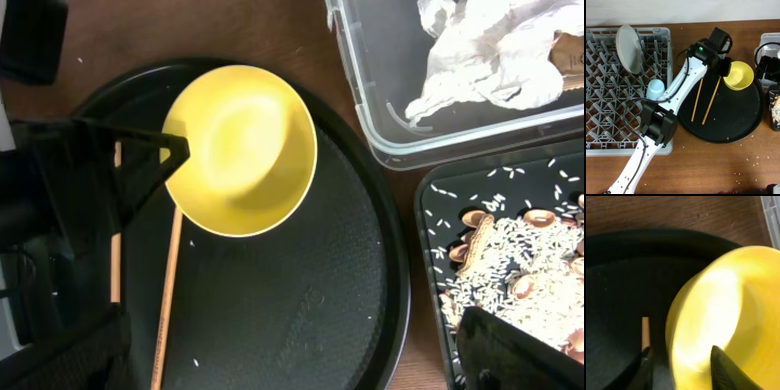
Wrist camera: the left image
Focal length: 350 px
tool-frame move to the wrapper at column 574, row 53	right by 17 cm, up by 6 cm and forward by 16 cm
the shallow black tray at column 431, row 270 sideways distance from gripper	right by 10 cm
measured depth of the shallow black tray at column 431, row 270	26 cm
